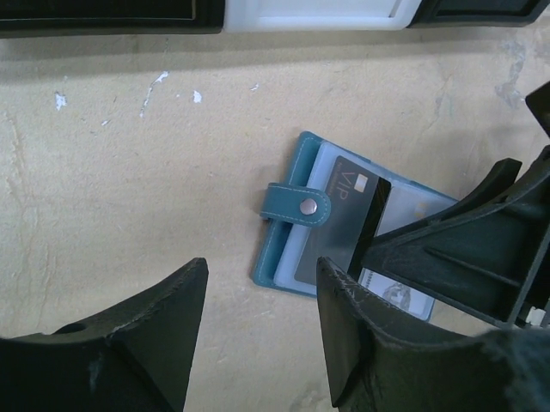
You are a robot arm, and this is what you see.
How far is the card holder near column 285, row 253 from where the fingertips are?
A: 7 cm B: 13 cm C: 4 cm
A

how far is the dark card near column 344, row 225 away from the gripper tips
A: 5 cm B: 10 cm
B

